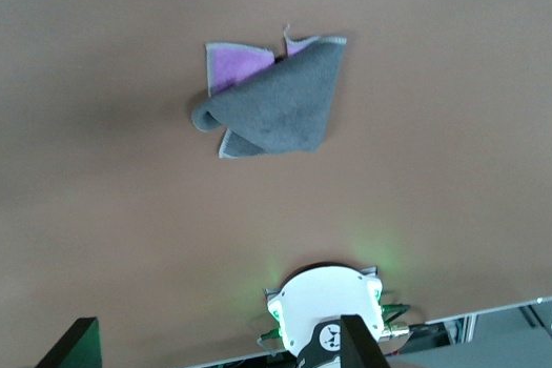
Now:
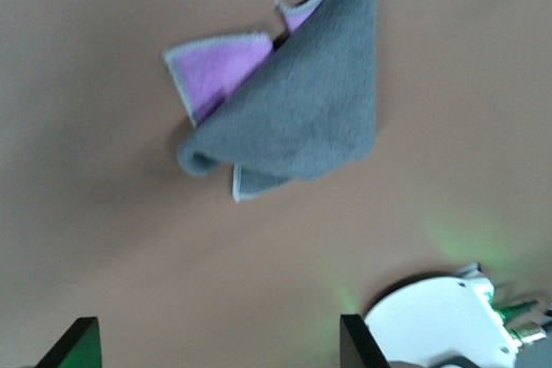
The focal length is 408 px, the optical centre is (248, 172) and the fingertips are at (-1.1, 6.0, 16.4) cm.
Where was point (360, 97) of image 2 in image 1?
[318, 108]
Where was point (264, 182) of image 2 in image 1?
[242, 148]
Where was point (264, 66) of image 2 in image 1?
[265, 71]
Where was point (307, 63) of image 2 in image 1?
[292, 77]
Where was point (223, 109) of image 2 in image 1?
[233, 89]
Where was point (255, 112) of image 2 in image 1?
[252, 97]
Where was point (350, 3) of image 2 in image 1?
[327, 49]
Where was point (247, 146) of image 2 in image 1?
[241, 117]
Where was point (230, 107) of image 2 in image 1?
[238, 89]
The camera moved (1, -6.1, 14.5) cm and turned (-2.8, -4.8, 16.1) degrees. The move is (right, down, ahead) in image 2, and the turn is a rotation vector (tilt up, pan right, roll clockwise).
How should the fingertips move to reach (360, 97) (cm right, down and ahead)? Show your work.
In image 1: (318, 108)
Lens distortion: small
Corrected for the turn = (318, 108) rotated by (2.8, 4.8, -16.1) degrees = (330, 64)
Parallax in y = 64 - 97 = -33 px
Pixels from centre = 64 - 172 = -108 px
Depth = (focal length * move down - pixels from centre * move ahead) / parallax = (408 * (-6.1) - (-108) * 14.5) / (-33) = (-2488.8 - (-1566)) / (-33) = -922.8 / (-33) = 28.0 cm
Right of the camera = (x - centre x) * depth / focal length = (360 - 248) * 28.0 / 408 = 7.7 cm
Down from the camera = (y - centre y) * depth / focal length = (97 - 172) * 28.0 / 408 = -5.1 cm
Offset = (right, down, depth) - fingertips = (7.7, -5.1, 28.0) - (-1.1, 6.0, 16.4) = (8.8, -11.1, 11.6) cm
Would closing now pinch that exact spot? no
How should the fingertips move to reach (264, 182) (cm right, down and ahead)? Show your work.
In image 1: (242, 148)
Lens distortion: small
Corrected for the turn = (242, 148) rotated by (2.8, 4.8, -16.1) degrees = (267, 126)
Parallax in y = 126 - 182 = -56 px
Pixels from centre = 126 - 172 = -46 px
Depth = (focal length * move down - pixels from centre * move ahead) / parallax = (408 * (-6.1) - (-46) * 14.5) / (-56) = (-2488.8 - (-667)) / (-56) = -1821.8 / (-56) = 32.5 cm
Right of the camera = (x - centre x) * depth / focal length = (264 - 248) * 32.5 / 408 = 1.3 cm
Down from the camera = (y - centre y) * depth / focal length = (182 - 172) * 32.5 / 408 = 0.8 cm
Offset = (right, down, depth) - fingertips = (1.3, 0.8, 32.5) - (-1.1, 6.0, 16.4) = (2.4, -5.2, 16.1) cm
Would closing now pinch that exact spot? no
